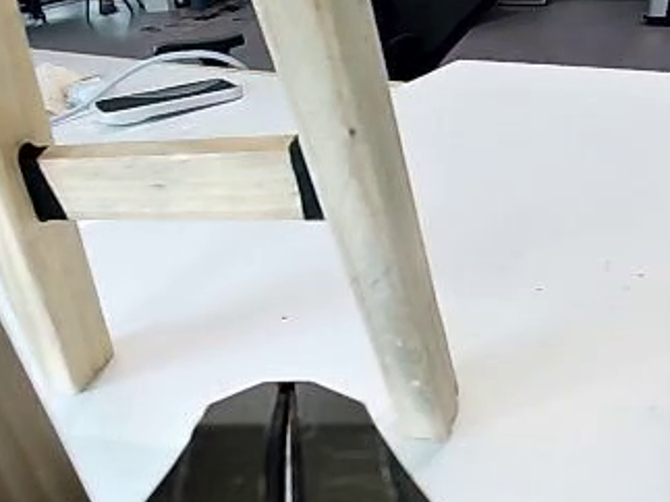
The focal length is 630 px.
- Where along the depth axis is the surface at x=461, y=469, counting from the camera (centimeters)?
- 23.0 centimeters
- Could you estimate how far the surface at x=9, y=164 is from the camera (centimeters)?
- 24.3 centimeters
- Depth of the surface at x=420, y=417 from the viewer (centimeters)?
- 23.9 centimeters
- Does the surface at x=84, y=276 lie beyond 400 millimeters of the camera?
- No
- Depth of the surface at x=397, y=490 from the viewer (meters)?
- 0.067 meters
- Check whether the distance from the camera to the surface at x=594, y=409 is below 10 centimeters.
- No
